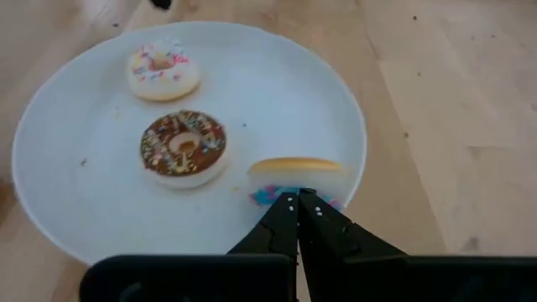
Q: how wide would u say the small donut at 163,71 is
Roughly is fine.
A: 4 centimetres
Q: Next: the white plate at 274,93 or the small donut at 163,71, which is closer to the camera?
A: the small donut
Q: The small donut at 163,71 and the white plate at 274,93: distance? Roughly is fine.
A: 8 centimetres
